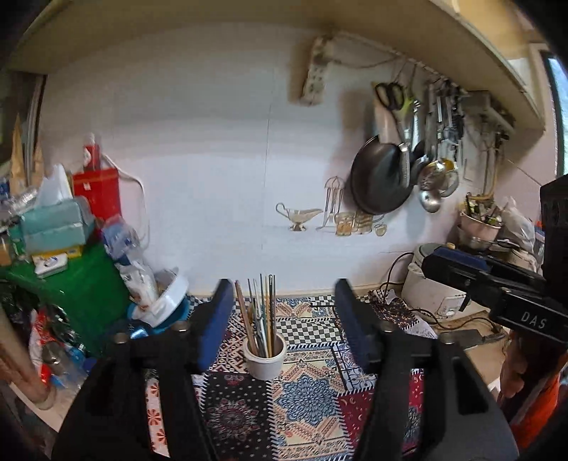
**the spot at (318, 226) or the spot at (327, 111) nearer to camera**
spot at (327, 111)

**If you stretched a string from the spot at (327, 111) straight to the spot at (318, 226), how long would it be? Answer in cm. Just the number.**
32.6

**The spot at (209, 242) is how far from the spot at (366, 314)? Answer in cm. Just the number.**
55.5

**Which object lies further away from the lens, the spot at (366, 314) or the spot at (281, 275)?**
spot at (281, 275)

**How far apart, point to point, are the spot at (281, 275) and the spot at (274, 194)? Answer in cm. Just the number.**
25.0

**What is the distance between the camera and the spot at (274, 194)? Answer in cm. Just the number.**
57.2

